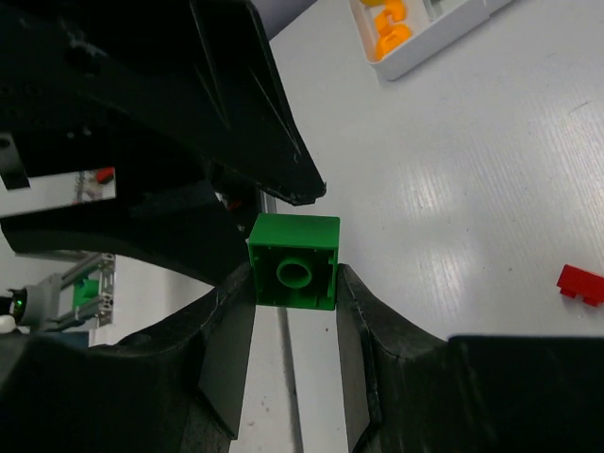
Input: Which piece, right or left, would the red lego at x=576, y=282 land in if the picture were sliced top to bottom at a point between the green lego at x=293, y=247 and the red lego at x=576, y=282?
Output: right
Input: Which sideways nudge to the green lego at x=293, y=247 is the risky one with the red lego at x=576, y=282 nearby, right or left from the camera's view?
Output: right
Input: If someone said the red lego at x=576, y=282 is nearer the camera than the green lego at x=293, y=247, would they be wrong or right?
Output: wrong
